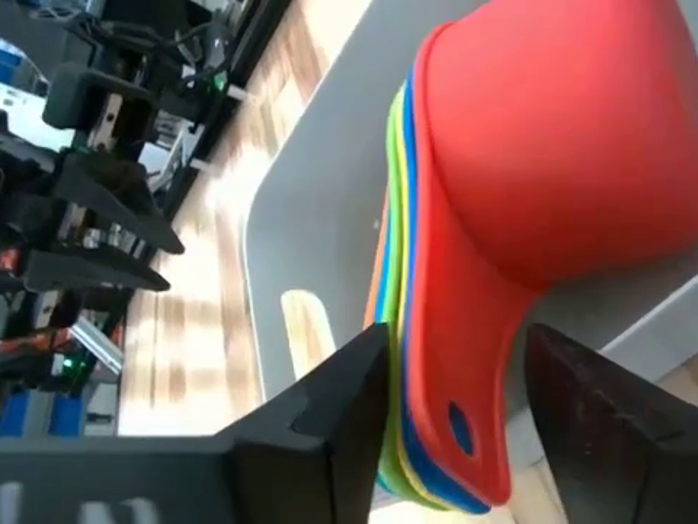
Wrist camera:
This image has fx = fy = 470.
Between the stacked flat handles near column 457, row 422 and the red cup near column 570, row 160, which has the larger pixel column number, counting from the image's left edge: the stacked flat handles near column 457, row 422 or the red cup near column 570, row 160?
the red cup
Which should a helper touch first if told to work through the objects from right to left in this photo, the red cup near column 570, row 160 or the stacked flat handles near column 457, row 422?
the red cup
